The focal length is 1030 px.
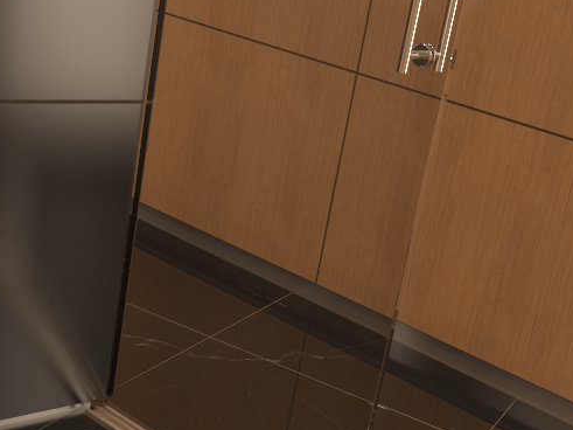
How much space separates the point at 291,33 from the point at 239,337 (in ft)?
2.53

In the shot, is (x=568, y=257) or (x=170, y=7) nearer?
(x=170, y=7)

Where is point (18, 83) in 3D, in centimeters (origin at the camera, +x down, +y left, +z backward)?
(-31, 64, -248)

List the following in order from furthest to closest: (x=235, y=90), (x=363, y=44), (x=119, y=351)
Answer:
(x=119, y=351) → (x=235, y=90) → (x=363, y=44)

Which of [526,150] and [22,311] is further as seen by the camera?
[526,150]

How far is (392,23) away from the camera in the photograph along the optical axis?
221 cm

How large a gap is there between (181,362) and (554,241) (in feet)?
4.35

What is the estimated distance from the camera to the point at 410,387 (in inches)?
138

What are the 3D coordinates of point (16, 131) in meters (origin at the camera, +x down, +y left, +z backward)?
(-0.20, 0.65, -2.52)

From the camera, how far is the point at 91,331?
2879 millimetres

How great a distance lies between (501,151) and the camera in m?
3.42

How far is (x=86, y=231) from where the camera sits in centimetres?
275

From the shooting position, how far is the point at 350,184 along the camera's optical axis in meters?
2.33

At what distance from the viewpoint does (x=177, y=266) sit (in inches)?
107

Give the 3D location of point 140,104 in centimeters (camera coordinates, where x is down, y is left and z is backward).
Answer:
(-29, 38, -272)

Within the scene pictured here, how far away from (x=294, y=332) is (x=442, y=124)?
1317 mm

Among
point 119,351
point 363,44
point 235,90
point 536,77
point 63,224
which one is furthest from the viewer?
point 536,77

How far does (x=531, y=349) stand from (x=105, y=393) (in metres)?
1.42

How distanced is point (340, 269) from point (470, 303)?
131 cm

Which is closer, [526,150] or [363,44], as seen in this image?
[363,44]

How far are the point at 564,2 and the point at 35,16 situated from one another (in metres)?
1.66

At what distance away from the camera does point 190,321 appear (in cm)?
272

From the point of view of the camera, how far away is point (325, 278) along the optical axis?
2414 millimetres
